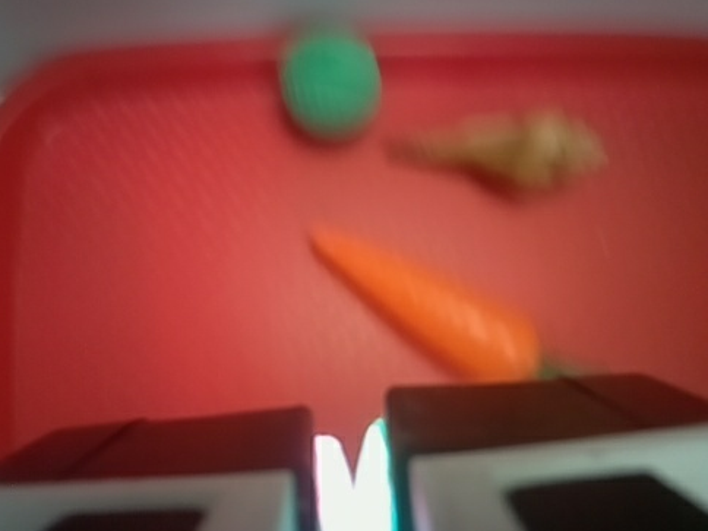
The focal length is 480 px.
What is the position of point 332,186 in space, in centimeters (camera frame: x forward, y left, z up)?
(19.6, 0.9, 3.2)

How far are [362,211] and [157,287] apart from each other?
0.085 m

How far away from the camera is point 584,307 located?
192mm

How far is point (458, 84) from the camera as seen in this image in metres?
0.206

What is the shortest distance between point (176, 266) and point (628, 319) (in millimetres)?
183

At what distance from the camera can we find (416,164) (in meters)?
0.199

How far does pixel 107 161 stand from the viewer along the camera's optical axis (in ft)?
0.635

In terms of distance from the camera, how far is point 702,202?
0.205 metres

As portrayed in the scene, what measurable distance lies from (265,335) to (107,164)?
0.312 feet

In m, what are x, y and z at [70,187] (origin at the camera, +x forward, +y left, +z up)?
(0.191, 0.114, 0.031)

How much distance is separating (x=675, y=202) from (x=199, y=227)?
0.202 metres

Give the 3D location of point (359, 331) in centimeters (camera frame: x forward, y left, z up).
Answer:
(18.6, -0.2, -2.5)

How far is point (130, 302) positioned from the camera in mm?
183

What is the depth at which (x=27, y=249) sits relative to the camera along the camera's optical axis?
0.185 metres

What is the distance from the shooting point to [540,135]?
0.589 feet

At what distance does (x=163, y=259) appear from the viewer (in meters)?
0.187

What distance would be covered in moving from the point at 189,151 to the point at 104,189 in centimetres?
3.7

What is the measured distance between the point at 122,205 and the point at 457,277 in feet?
0.446
